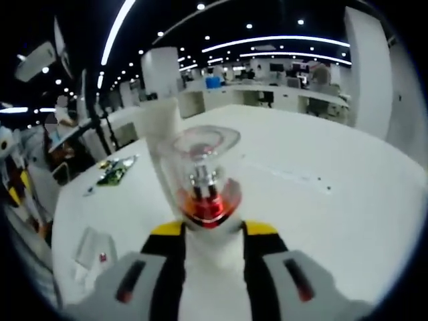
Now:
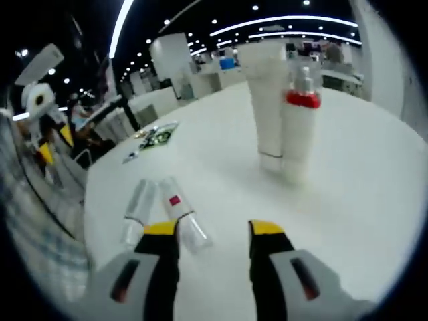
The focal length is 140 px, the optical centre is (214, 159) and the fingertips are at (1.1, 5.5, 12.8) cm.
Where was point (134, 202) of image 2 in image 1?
[80, 248]
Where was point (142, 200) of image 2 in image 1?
[85, 248]
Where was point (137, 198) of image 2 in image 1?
[82, 246]
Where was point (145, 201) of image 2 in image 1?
[88, 249]
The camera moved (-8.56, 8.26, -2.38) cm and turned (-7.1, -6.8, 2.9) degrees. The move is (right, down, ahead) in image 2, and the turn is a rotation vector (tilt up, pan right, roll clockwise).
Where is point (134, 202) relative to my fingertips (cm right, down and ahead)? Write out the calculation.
Match in image 1: (80, 248)
Lens distortion: too large to triangulate
Estimated depth ≈ 18.4 cm
Right of the camera ≈ -12.4 cm
Down from the camera ≈ 6.6 cm
From the fingertips = (right, down, depth) - fingertips = (-12.4, 6.6, 18.4) - (1.1, 5.5, 12.8) = (-13.5, 1.1, 5.6) cm
Would closing now pinch that exact spot? no
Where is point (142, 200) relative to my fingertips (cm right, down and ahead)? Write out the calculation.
Match in image 1: (85, 248)
Lens distortion: too large to triangulate
Estimated depth ≈ 18.8 cm
Right of the camera ≈ -11.0 cm
Down from the camera ≈ 6.4 cm
From the fingertips = (right, down, depth) - fingertips = (-11.0, 6.4, 18.8) - (1.1, 5.5, 12.8) = (-12.1, 0.9, 6.0) cm
Would closing now pinch that exact spot? no
